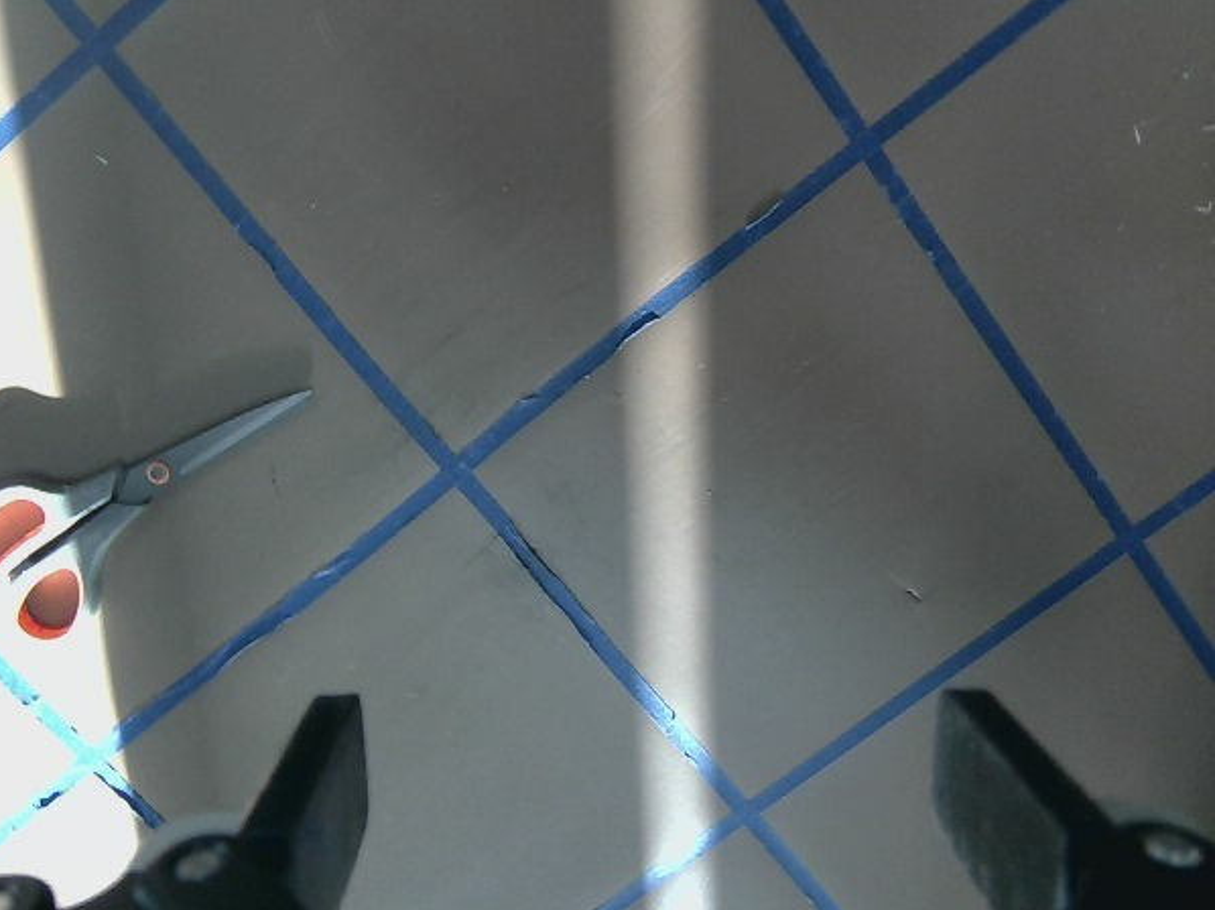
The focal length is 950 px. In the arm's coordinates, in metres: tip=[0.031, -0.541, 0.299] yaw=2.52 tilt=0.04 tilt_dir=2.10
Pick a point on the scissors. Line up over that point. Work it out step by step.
Scissors: pixel (25, 543)
Spot straight below the gripper: (595, 413)
Error right in the image ≈ -0.264 m
Error up in the image ≈ -0.052 m
Image right, in the arm's axes = (cos(yaw), sin(yaw)) = (cos(2.52), sin(2.52)) = (-0.813, 0.582)
Image up, in the arm's axes = (-sin(yaw), cos(yaw)) = (-0.582, -0.813)
Move = error right · image right + error up · image up = -0.264 · (-0.813, 0.582) + (-0.052) · (-0.582, -0.813) = (0.245, -0.111) m
Target = tip + move = (0.031, -0.541) + (0.245, -0.111) = (0.276, -0.652) m
Length of the move = √(0.245² + (-0.111)²) = 0.269 m
Lined up already (within 0.02 m)? 0.269 ≥ 0.02, so no
